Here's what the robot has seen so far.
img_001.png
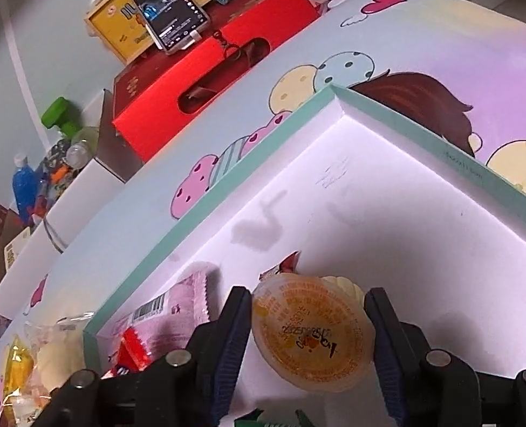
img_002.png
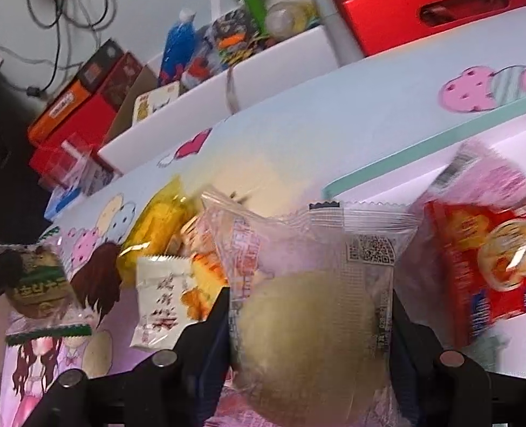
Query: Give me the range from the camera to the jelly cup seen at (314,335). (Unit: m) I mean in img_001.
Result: 0.106m.
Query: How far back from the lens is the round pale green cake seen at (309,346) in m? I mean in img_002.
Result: 0.093m.
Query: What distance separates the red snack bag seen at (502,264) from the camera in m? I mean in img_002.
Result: 0.124m.
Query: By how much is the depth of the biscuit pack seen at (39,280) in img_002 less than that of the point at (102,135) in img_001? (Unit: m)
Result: 0.303m.
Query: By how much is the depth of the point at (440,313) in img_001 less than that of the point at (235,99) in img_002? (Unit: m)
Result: 0.297m.
